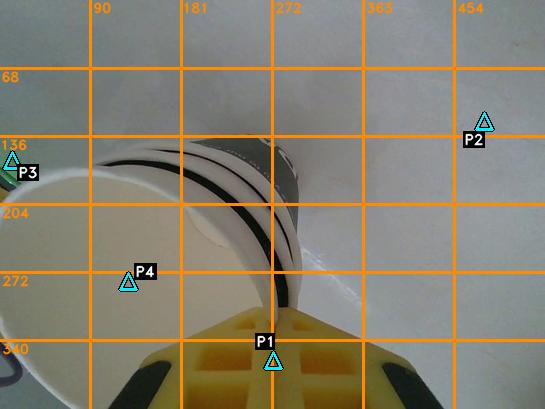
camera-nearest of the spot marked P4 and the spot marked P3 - The spot marked P4.
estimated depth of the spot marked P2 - 7.3 in.
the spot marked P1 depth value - 2.5 in.
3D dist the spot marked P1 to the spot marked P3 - 10.9 in.
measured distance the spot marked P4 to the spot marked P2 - 7.9 in.
